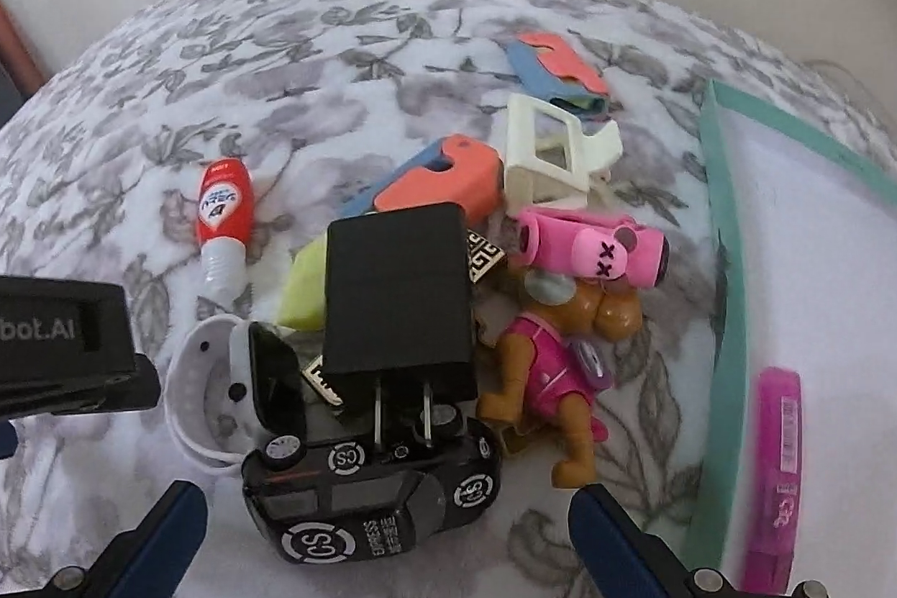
Camera distance of the black toy car? Round it. Write numbers in words.

ten centimetres

Camera distance of the white clip? Round it. Write numbers in words.

fifteen centimetres

will need to grip the black toy car, how wide is it
Round it. Write numbers in words.

three centimetres

